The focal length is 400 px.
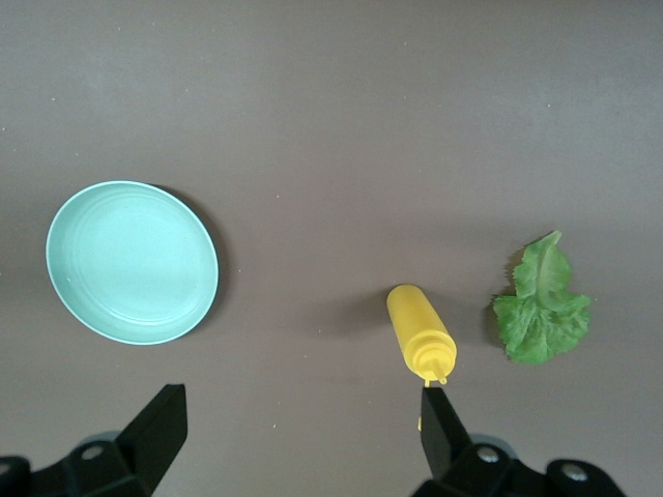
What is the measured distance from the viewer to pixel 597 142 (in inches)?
17.51

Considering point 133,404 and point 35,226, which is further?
point 133,404

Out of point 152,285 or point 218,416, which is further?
point 218,416

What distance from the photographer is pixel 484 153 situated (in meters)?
0.449

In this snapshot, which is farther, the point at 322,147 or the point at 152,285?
the point at 152,285

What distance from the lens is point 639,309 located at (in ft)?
1.630

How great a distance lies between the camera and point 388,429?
0.544 metres

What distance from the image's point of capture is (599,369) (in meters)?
0.519

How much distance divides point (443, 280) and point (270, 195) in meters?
0.231

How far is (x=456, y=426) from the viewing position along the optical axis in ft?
0.390

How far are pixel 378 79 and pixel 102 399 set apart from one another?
53.8 cm

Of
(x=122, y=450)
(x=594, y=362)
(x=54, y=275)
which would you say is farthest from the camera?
(x=594, y=362)

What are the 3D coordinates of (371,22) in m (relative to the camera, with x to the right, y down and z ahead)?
(0.039, -0.238, 0.416)

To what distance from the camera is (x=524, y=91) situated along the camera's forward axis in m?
0.432

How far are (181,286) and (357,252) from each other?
218 millimetres

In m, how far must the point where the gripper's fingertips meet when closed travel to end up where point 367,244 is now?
0.325

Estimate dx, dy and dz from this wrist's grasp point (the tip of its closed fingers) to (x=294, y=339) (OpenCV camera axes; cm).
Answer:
(-3.9, 5.3, 34.6)

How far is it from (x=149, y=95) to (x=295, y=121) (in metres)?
0.162

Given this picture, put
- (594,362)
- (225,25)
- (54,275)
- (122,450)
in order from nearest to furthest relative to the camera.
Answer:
1. (122,450)
2. (225,25)
3. (54,275)
4. (594,362)

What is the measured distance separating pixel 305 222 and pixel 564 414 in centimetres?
43.4

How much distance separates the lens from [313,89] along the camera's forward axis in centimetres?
43.3

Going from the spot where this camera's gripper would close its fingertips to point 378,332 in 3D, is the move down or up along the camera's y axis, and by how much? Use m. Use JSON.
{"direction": "down", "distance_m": 0.045}

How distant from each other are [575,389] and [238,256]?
472 millimetres

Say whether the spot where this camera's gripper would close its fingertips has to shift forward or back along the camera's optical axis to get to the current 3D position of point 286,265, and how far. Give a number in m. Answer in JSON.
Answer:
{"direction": "forward", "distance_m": 0.321}

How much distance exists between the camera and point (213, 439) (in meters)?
0.550

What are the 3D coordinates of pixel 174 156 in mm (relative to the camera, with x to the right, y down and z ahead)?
(-181, -106, 453)

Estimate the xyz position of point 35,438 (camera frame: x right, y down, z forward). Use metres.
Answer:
(-0.414, 0.262, 0.552)
